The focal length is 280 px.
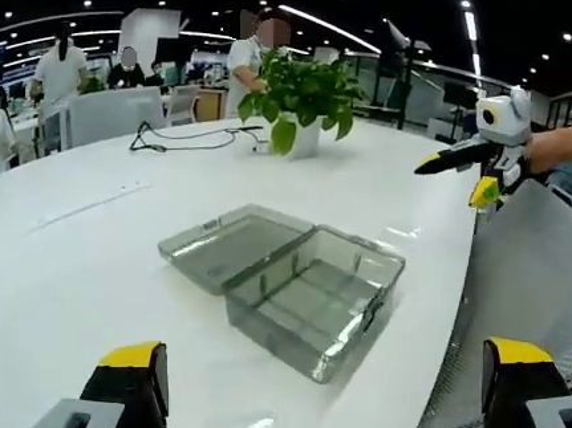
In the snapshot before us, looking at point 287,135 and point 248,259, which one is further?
point 287,135

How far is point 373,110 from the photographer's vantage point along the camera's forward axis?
1.896m

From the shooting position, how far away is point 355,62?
4.692 m

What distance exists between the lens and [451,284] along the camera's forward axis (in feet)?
1.032

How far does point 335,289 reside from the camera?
0.298 m

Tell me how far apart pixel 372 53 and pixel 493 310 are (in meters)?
5.569

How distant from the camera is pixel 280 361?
213 mm

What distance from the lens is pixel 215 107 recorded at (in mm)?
4597

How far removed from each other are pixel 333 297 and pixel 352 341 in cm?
9.4

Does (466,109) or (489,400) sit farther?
(466,109)

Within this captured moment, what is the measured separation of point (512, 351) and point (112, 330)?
296 mm

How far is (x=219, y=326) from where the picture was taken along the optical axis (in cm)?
24.2

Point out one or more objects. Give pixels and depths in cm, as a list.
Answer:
- box (289, 285): 30.1 cm

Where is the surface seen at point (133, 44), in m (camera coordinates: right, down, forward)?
(-2.921, -3.096, 3.898)

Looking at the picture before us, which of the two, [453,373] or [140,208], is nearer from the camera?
[453,373]

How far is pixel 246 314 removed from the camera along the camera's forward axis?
0.700 ft

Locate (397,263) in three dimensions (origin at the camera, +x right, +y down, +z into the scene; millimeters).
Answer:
(118, 52, 279)

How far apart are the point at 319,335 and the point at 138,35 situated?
574.7cm
